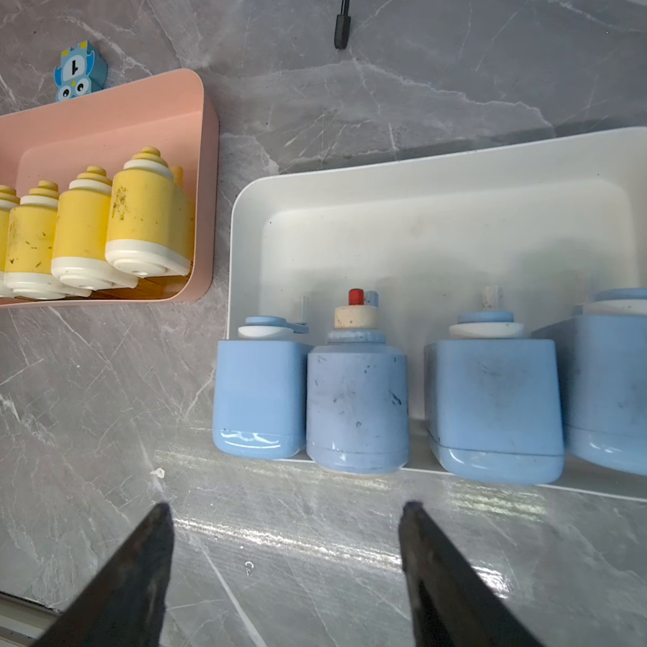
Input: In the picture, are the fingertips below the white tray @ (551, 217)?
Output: yes
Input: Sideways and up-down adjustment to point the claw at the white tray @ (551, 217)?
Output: 17.6 centimetres to the right, 3.4 centimetres up
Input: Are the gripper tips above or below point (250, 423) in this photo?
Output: below
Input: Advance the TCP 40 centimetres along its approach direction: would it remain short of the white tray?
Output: no
